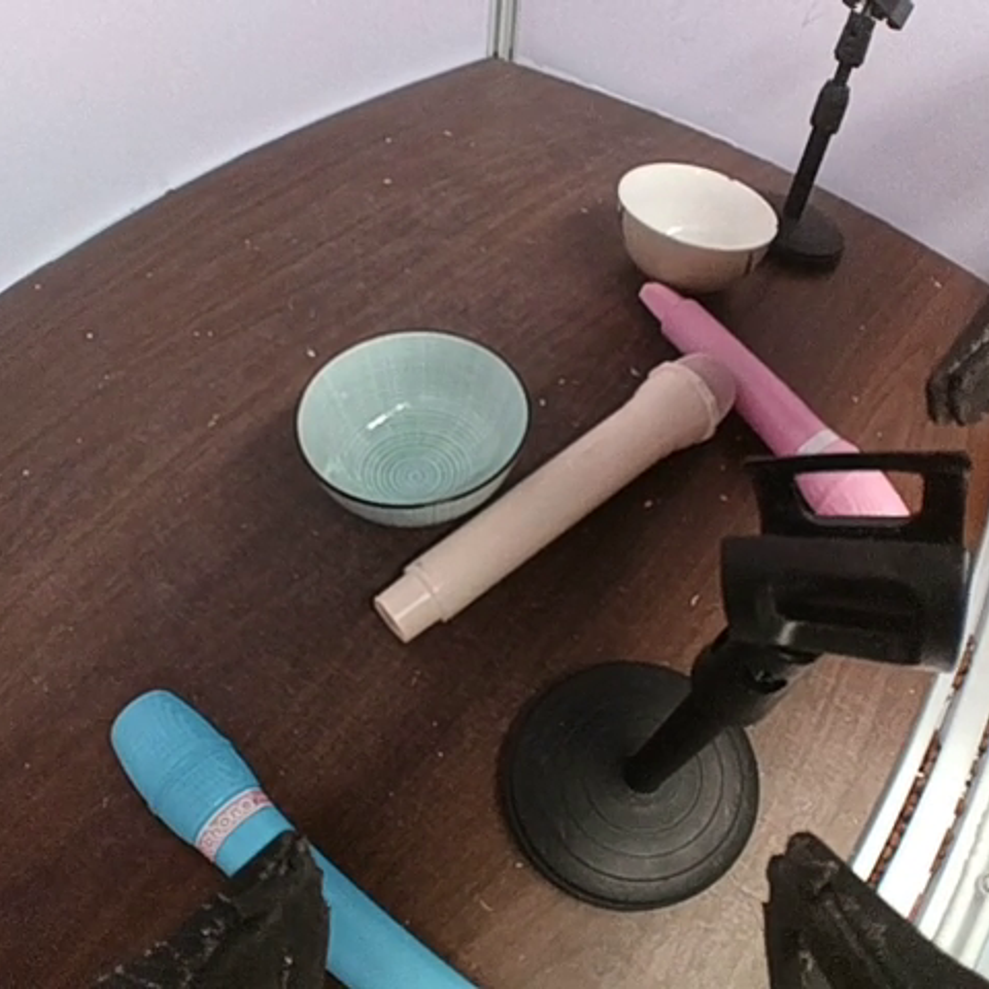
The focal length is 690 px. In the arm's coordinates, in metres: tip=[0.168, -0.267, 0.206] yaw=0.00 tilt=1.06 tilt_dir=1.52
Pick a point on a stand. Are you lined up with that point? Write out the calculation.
Stand: pixel (629, 771)
Spot straight below the gripper: (499, 925)
Error right in the picture ≈ 0.052 m
Error up in the picture ≈ 0.063 m
Picture right, in the arm's axes = (cos(yaw), sin(yaw)) = (cos(0.00), sin(0.00)) = (1.000, 0.000)
Picture up, in the arm's axes = (-sin(yaw), cos(yaw)) = (0.000, 1.000)
Move = error right * picture right + error up * picture up = 0.052 * (1.000, 0.000) + 0.063 * (0.000, 1.000) = (0.052, 0.063) m
Target = tip + move = (0.168, -0.267) + (0.052, 0.063) = (0.220, -0.204) m
Distance to move = sqrt(0.052^2 + 0.063^2) = 0.082 m
Lined up (within 0.02 m)? 0.082 >= 0.02, so no
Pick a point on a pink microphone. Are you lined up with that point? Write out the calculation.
Pink microphone: pixel (771, 406)
Spot straight below the gripper: (499, 925)
Error right in the picture ≈ 0.147 m
Error up in the picture ≈ 0.266 m
Picture right, in the arm's axes = (cos(yaw), sin(yaw)) = (cos(0.00), sin(0.00)) = (1.000, 0.000)
Picture up, in the arm's axes = (-sin(yaw), cos(yaw)) = (0.000, 1.000)
Move = error right * picture right + error up * picture up = 0.147 * (1.000, 0.000) + 0.266 * (0.000, 1.000) = (0.147, 0.266) m
Target = tip + move = (0.168, -0.267) + (0.147, 0.266) = (0.315, -0.001) m
Distance to move = sqrt(0.147^2 + 0.266^2) = 0.304 m
Lined up (within 0.02 m)? 0.304 >= 0.02, so no
